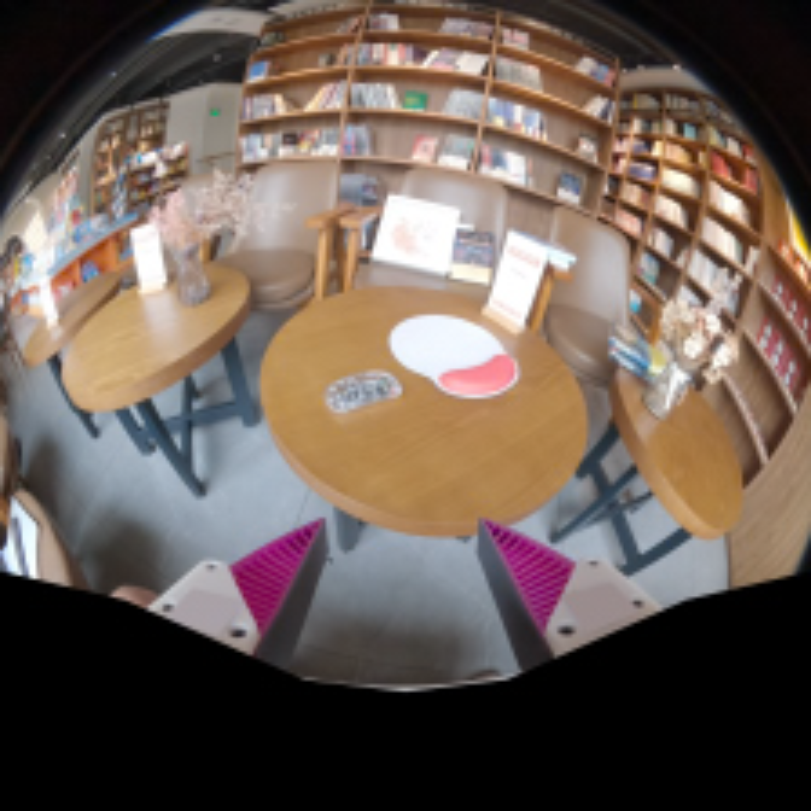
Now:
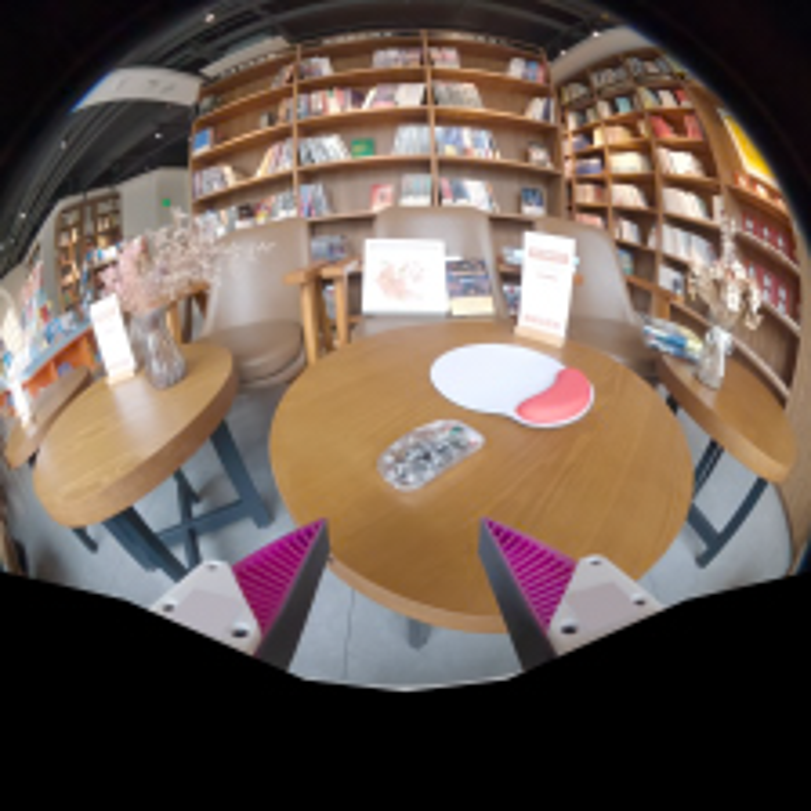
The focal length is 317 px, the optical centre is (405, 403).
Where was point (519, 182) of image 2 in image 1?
[562, 166]
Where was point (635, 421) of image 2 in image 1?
[540, 414]
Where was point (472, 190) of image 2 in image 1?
[512, 162]
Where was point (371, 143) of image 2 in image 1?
[424, 97]
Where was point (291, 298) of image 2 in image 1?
[311, 235]
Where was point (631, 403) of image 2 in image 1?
[548, 399]
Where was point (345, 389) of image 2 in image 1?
[325, 332]
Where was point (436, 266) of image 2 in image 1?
[447, 230]
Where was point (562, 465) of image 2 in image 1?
[452, 425]
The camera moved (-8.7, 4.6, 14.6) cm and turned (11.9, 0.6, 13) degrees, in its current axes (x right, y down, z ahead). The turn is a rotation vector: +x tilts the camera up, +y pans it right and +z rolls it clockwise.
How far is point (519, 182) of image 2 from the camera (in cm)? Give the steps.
In image 1: (562, 166)
Lens distortion: too large to triangulate
Estimated depth ~ 179.6 cm
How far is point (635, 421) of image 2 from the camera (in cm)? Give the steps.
In image 1: (540, 414)
Lens distortion: too large to triangulate
Estimated depth ~ 36.2 cm
